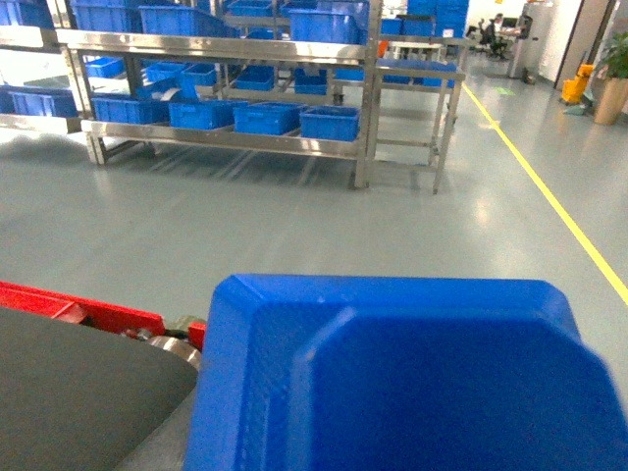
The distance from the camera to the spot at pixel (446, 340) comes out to 66 millimetres.
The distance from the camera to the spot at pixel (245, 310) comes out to 79 millimetres.
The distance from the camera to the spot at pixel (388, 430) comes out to 63 millimetres.
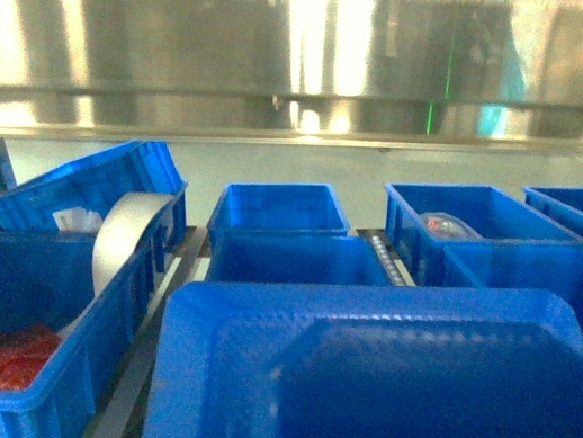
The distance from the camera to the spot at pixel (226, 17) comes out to 274 millimetres.
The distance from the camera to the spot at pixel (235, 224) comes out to 1396 millimetres.
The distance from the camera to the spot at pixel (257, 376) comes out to 136 millimetres.
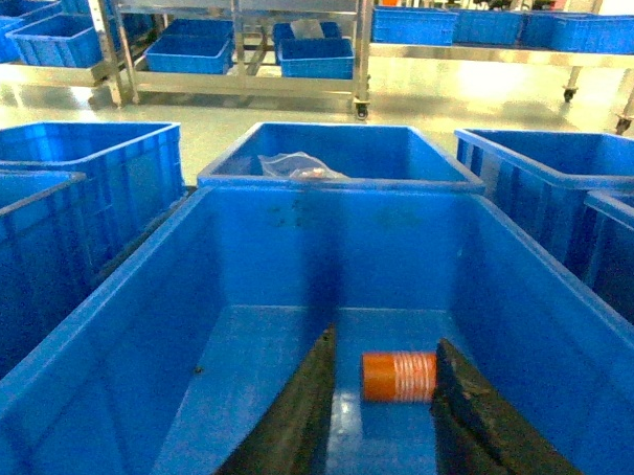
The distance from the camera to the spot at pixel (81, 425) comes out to 227 millimetres.
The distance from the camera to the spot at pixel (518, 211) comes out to 630 millimetres.
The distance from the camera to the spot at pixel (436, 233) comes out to 496 millimetres.
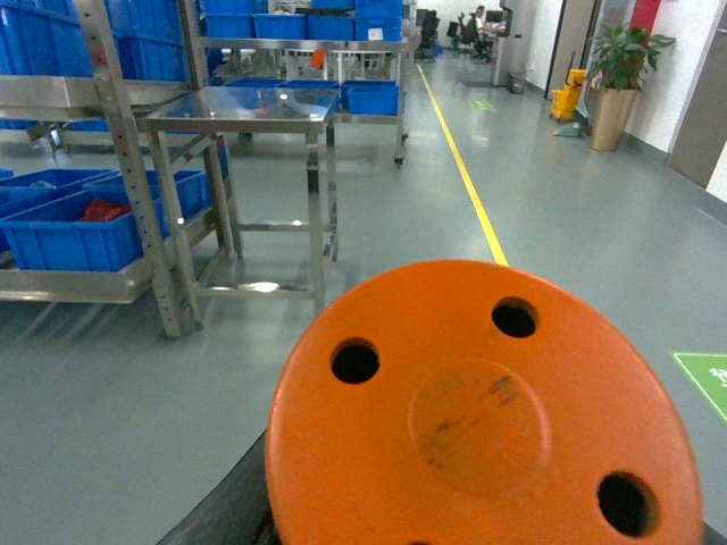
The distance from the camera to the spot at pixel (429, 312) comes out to 83 millimetres.
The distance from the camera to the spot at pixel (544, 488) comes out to 67 millimetres.
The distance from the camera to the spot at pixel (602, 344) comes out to 77 millimetres.
